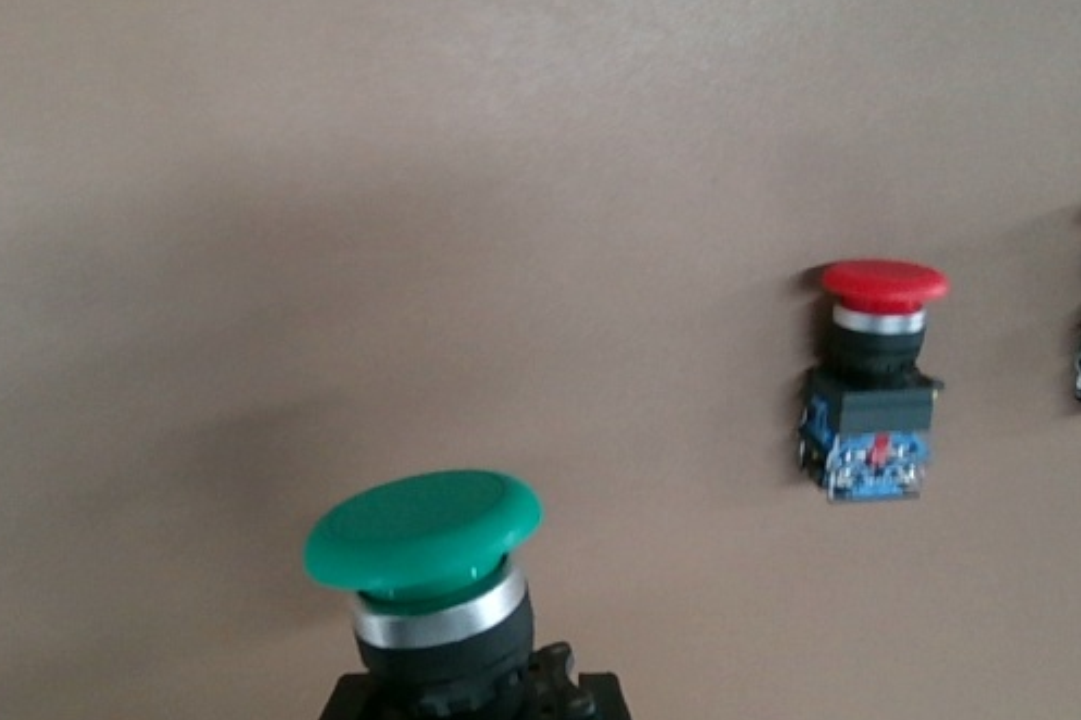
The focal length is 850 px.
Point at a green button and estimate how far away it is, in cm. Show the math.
Position in the image: (420, 538)
Endpoints: (308, 566), (540, 517)
Size in the image = sqrt((540 - 308)**2 + (566 - 517)**2) = 237 px
Actual size ~ 3.7 cm
Distance from the camera = focal length * actual size / size in the image = 850 * 3.7 / 237 = 13.3 cm
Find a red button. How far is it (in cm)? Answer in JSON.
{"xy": [873, 286], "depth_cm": 25.9}
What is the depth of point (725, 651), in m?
0.330
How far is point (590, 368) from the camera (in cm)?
28.7
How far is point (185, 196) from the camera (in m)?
0.258
